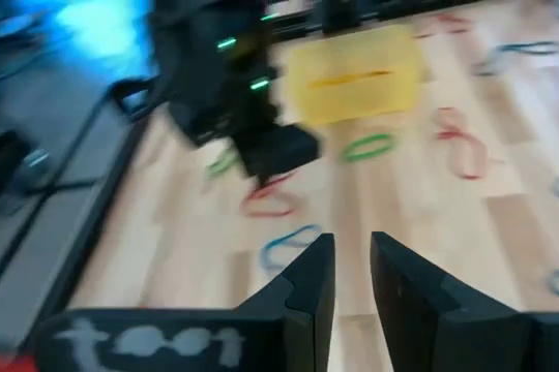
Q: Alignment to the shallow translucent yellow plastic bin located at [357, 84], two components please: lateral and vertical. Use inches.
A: Right by 1.3 inches, up by 1.4 inches.
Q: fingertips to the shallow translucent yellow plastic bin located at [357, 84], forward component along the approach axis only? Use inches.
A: 14.6 inches.
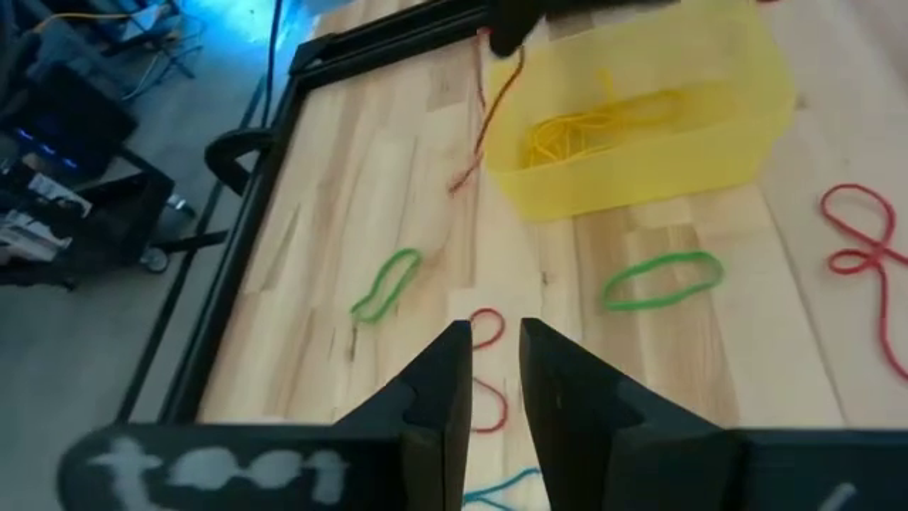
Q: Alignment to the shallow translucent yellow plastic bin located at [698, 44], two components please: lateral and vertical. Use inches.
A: Right by 6.7 inches, up by 3.6 inches.
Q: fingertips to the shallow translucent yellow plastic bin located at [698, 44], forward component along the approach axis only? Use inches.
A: 11.0 inches.
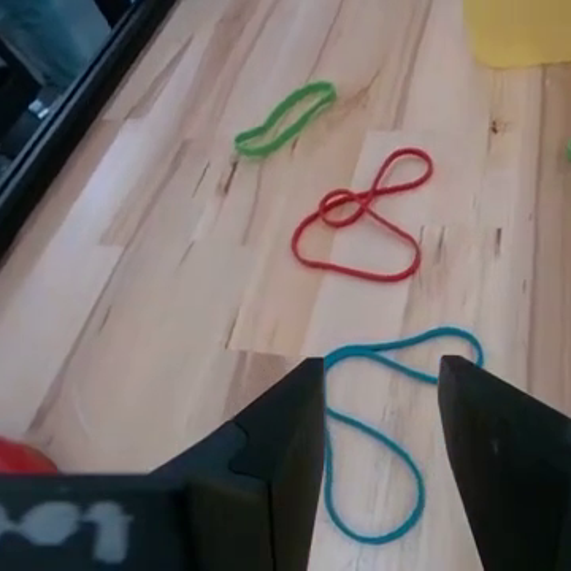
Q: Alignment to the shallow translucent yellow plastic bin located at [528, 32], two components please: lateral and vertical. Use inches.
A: Right by 3.7 inches, up by 3.7 inches.
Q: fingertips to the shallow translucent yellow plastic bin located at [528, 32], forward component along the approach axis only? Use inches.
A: 8.5 inches.
